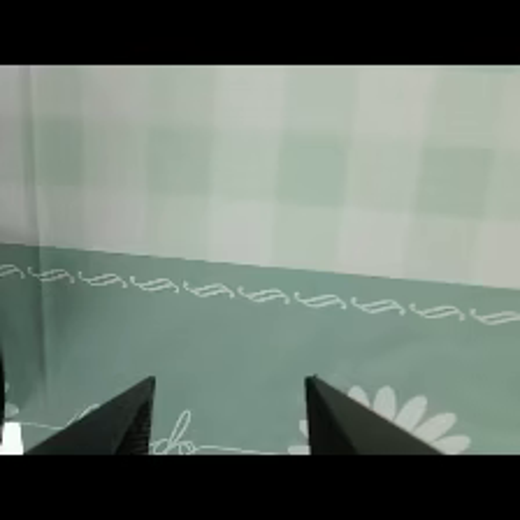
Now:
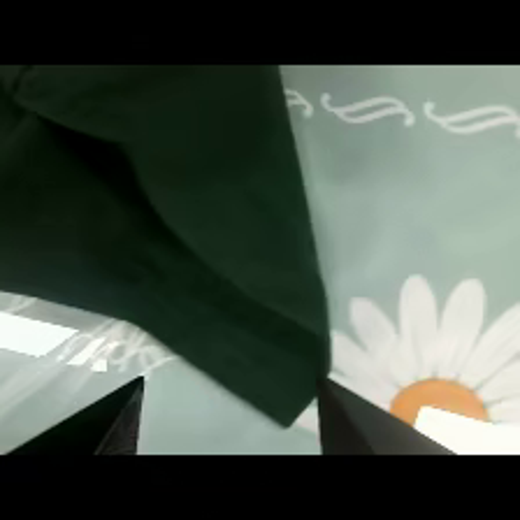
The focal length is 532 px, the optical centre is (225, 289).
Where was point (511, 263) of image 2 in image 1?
[404, 375]
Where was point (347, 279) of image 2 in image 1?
hidden
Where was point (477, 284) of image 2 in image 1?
[387, 388]
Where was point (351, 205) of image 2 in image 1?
[315, 346]
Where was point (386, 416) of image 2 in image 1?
on the gripper
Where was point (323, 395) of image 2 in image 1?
on the gripper
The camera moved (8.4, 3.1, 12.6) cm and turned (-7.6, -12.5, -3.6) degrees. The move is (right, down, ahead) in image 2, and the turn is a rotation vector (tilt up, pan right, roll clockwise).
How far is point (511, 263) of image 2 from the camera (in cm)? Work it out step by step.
Match in image 1: (404, 375)
Lens distortion: small
Corrected for the turn = (404, 375) rotated by (7.6, 12.5, 3.6) degrees = (538, 325)
Shift in y = 325 - 263 = 62 px
Pixels from centre = 325 - 289 = 36 px
Depth = (focal length * move down - pixels from centre * move ahead) / shift = (532 * 3.1 - 36 * 12.6) / 62 = (1649.2 - 453.6) / 62 = 1195.6 / 62 = 19.3 cm
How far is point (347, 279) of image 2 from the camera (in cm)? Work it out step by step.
Match in image 1: hidden, so can't triangulate
Estimated depth ~ 21.6 cm
